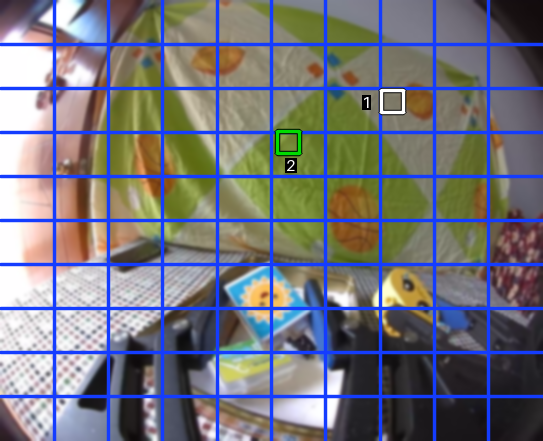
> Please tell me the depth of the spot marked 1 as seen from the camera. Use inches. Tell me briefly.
15.2 in.
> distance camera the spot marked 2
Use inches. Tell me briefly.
Around 16.8 in.
